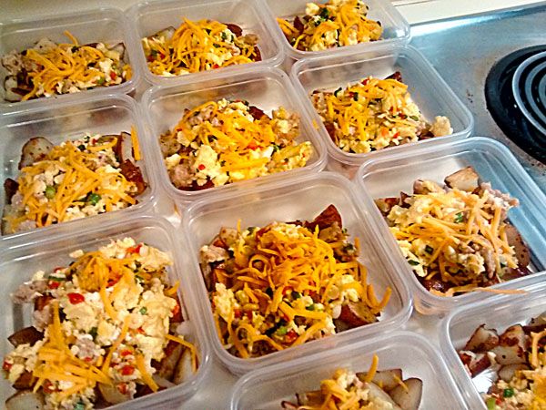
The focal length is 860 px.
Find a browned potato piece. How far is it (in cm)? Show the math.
Position in the image: (518, 244)
Endpoints: (507, 223), (528, 264)
Apparent size = sqrt((528 - 507)**2 + (264 - 223)**2) = 46 px
True size ~ 3.2 cm
Distance = focal length * true size / apparent size = 860 * 3.2 / 46 = 59.8 cm
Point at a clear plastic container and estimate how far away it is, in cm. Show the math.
Position in the image: (295, 209)
Endpoints: (187, 210), (409, 296)
Apparent size = sqrt((409 - 187)**2 + (296 - 210)**2) = 238 px
True size ~ 16.7 cm
Distance = focal length * true size / apparent size = 860 * 16.7 / 238 = 60.3 cm
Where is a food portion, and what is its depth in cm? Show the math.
Position in the image: (286, 285)
Endpoints: (209, 291), (389, 289)
Apparent size = sqrt((389 - 209)**2 + (291 - 289)**2) = 180 px
True size ~ 11.7 cm
Distance = focal length * true size / apparent size = 860 * 11.7 / 180 = 55.9 cm
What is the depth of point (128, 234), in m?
0.585
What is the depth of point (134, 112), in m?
0.643
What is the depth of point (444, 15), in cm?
72.2
